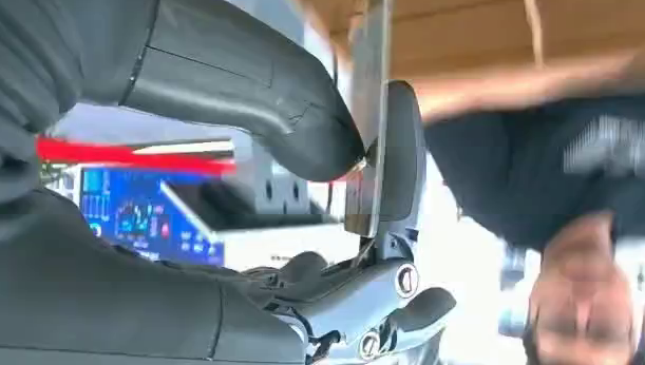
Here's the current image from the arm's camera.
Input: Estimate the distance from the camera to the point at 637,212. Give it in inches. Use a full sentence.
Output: The range from the camera to the point at 637,212 is 28.4 in.
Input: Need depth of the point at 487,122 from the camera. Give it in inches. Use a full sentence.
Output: From the lens, the point at 487,122 is about 28.6 in away.
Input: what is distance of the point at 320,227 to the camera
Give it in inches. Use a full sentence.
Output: The range from the camera to the point at 320,227 is 57.3 in.
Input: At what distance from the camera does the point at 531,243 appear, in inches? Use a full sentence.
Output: The point at 531,243 lies at roughly 30.8 in from the camera.
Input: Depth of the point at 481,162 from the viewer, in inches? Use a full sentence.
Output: From the viewpoint of this photo, the point at 481,162 is 29.0 in away.
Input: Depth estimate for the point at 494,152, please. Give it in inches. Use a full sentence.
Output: The estimated depth of the point at 494,152 from the camera is 28.9 in.
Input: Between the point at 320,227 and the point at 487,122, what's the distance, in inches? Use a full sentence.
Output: Measured point to point, the point at 320,227 and the point at 487,122 are 32.1 in apart.
